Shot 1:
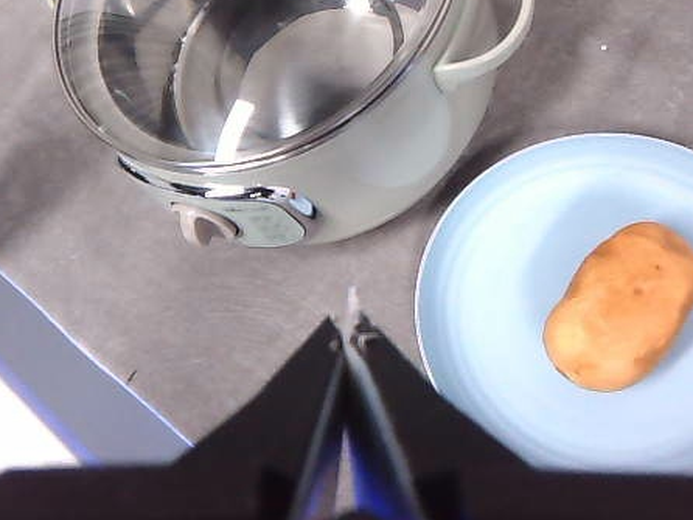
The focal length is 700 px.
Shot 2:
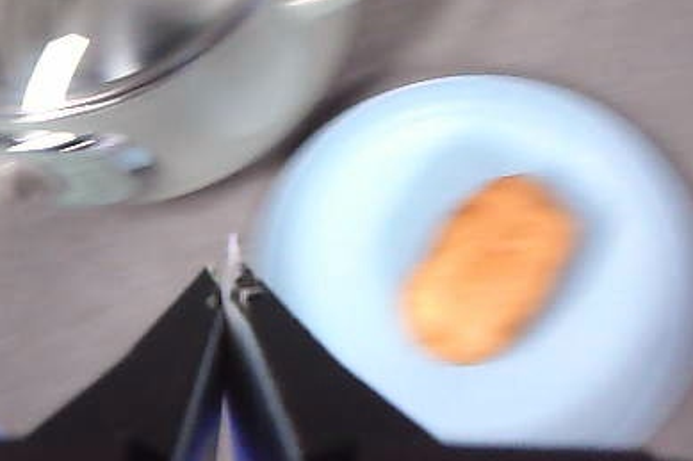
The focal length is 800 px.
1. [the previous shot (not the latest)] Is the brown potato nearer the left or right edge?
right
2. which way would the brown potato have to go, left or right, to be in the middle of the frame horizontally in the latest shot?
left
